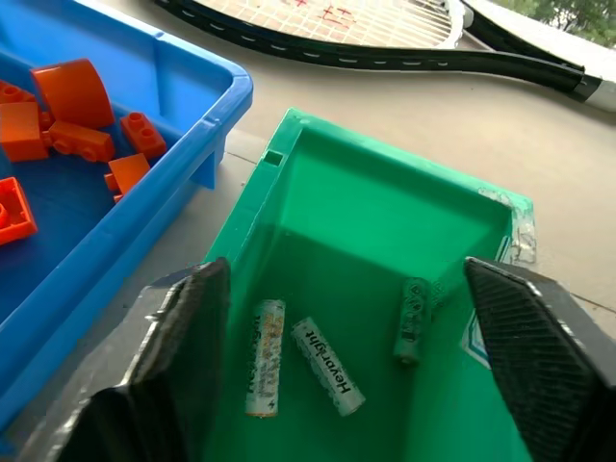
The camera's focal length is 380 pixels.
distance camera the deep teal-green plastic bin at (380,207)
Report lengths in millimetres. about 195 mm
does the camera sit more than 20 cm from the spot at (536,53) yes
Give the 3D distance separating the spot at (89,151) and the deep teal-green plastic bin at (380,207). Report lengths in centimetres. about 16.9 cm
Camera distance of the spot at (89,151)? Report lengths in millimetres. about 220 mm
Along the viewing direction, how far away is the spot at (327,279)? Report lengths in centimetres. about 22.5 cm
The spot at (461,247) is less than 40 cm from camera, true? yes
